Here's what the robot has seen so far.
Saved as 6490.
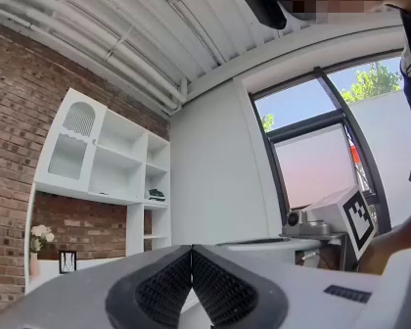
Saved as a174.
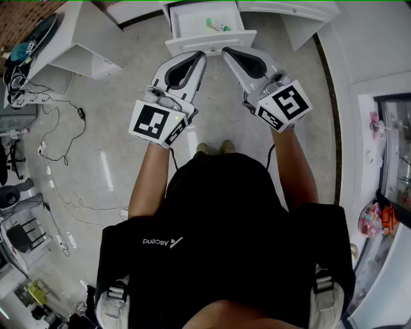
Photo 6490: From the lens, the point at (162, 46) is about 1.50 metres away.
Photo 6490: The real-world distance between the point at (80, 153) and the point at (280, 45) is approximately 2.32 metres.
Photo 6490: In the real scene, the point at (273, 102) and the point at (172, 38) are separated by 1.47 metres, point to point.
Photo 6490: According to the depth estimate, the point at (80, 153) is 0.74 metres from the camera.
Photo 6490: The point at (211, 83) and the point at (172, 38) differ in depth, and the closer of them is the point at (172, 38).
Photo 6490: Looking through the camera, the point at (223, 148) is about 1.56 metres away.
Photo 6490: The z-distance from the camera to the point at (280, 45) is 1.46 metres.
